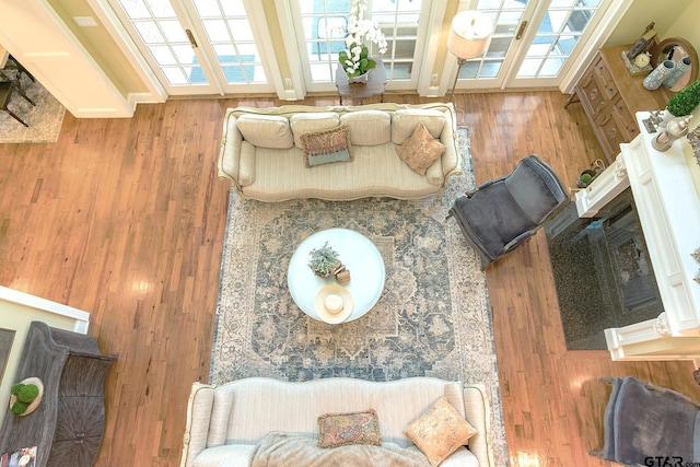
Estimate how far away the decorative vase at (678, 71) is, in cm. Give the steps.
Edges: (689, 58), (665, 87)
True size ≈ 34.4 cm
Size in the image = sqrt((689 - 665)^2 + (87 - 58)^2) = 38 px
Focal length ≈ 400 px
Depth = focal length * true size / size in the image = 400 * 34.4 / 38 = 362.1 cm
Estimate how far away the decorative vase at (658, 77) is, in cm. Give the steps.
Edges: (672, 61), (645, 89)
True size ≈ 35.1 cm
Size in the image = sqrt((672 - 645)^2 + (89 - 61)^2) = 39 px
Depth = focal length * true size / size in the image = 400 * 35.1 / 39 = 360.0 cm
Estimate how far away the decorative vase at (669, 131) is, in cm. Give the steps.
Edges: (653, 148), (692, 116)
True size ≈ 35.1 cm
Size in the image = sqrt((692 - 653)^2 + (148 - 116)^2) = 50 px
Depth = focal length * true size / size in the image = 400 * 35.1 / 50 = 280.8 cm
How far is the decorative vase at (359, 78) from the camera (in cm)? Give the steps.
Edges: (348, 83), (368, 77)
True size ≈ 20.9 cm
Size in the image = sqrt((368 - 348)^2 + (83 - 77)^2) = 21 px
Depth = focal length * true size / size in the image = 400 * 20.9 / 21 = 398.1 cm
